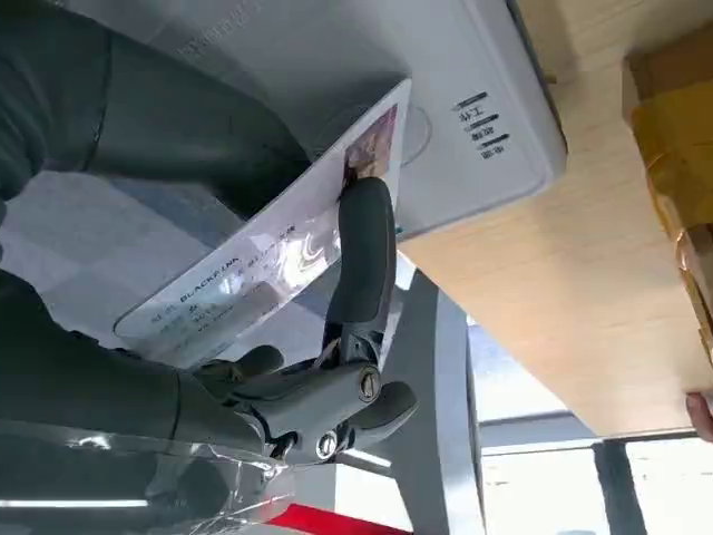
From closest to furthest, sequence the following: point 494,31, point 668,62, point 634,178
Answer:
point 494,31, point 668,62, point 634,178

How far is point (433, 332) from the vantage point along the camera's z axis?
1.365m

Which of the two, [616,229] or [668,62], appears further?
[616,229]

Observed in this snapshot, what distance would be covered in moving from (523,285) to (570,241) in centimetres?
4.0

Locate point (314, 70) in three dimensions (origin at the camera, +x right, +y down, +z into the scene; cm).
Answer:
(-1.0, -4.7, 11.6)

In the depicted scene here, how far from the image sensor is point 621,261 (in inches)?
9.37

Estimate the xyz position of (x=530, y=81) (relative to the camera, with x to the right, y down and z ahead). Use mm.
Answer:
(44, -47, 123)

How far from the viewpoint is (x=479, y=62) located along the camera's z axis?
11.3 centimetres

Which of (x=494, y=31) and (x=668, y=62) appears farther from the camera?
(x=668, y=62)

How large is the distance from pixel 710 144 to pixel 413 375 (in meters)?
1.262

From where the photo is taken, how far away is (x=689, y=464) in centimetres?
298.0

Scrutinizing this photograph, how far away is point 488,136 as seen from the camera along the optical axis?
13.1 centimetres

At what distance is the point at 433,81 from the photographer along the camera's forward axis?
11.7 centimetres

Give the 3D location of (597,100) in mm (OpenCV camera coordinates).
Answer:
(78, -54, 160)

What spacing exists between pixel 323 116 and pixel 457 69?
36 millimetres

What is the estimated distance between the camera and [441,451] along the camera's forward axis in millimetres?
1203

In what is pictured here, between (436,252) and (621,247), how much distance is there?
0.085 meters

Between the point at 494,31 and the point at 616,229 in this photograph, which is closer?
the point at 494,31

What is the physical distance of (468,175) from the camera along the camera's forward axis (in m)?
0.144

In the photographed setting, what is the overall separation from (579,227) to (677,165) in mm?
100

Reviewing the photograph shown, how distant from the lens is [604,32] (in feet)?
0.460

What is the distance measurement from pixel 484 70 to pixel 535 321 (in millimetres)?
206

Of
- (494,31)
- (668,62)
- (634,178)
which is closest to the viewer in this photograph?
(494,31)
